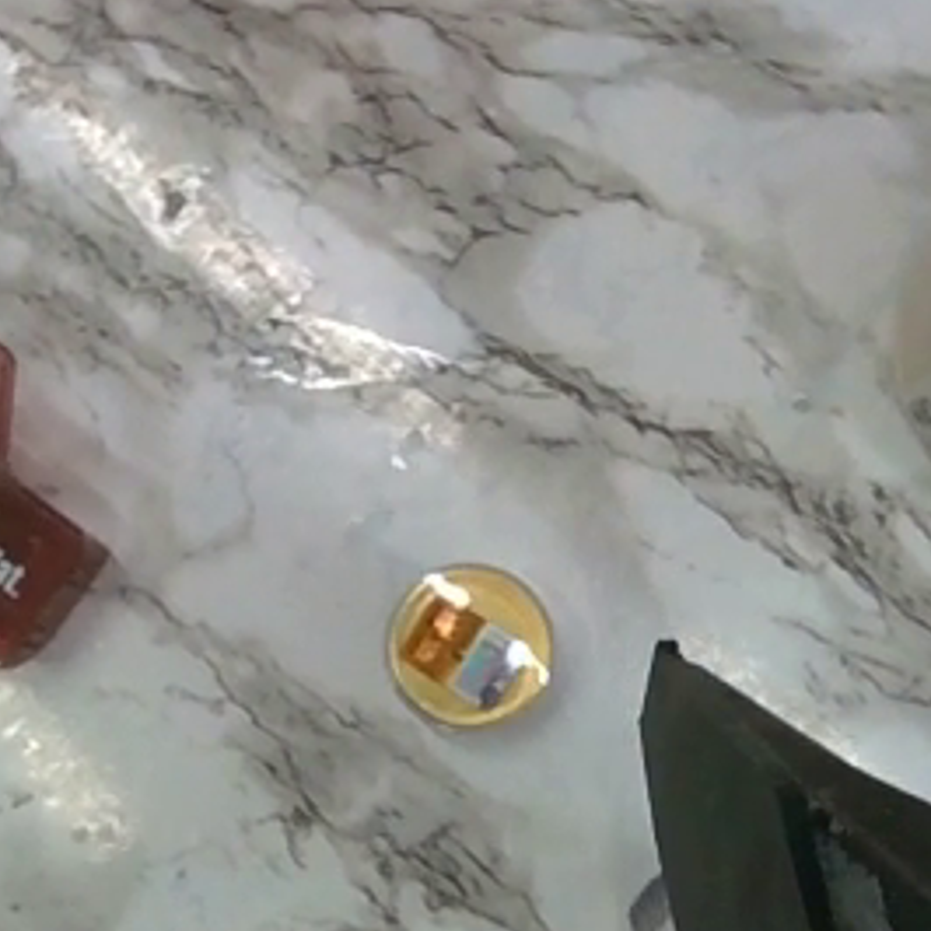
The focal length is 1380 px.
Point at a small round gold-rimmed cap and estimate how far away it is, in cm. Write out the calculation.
Location: (470, 635)
Endpoints: (390, 645), (551, 645)
Size in the image = 551 - 390 = 161 px
True size ≈ 3.7 cm
Distance from the camera = focal length * true size / size in the image = 1380 * 3.7 / 161 = 31.7 cm
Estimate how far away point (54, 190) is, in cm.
36.1
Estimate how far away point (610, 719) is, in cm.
32.4
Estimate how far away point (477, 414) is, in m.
0.338
